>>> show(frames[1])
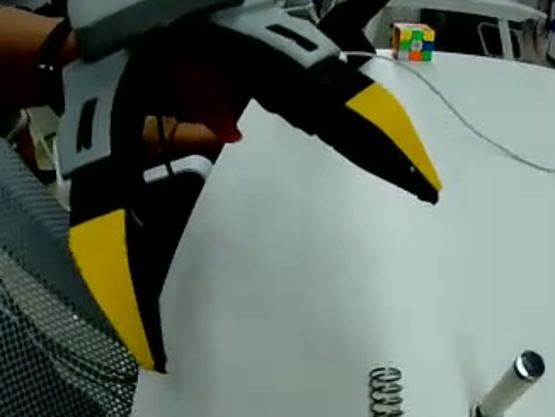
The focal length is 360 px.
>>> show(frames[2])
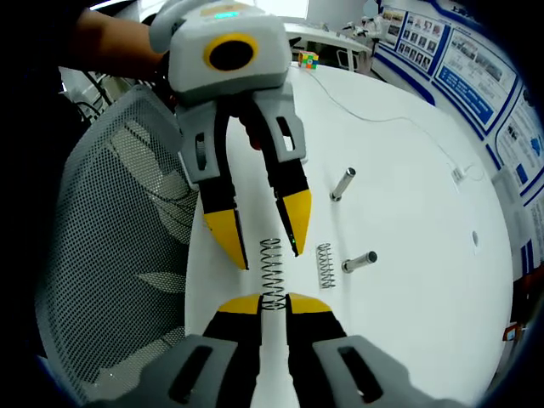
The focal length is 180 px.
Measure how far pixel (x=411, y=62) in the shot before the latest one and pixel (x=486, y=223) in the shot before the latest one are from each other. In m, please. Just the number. 0.385
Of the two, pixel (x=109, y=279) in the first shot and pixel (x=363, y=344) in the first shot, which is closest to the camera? pixel (x=109, y=279) in the first shot
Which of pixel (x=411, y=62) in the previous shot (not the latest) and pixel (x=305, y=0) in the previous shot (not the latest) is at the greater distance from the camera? pixel (x=305, y=0) in the previous shot (not the latest)
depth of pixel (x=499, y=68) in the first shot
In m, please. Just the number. 0.481
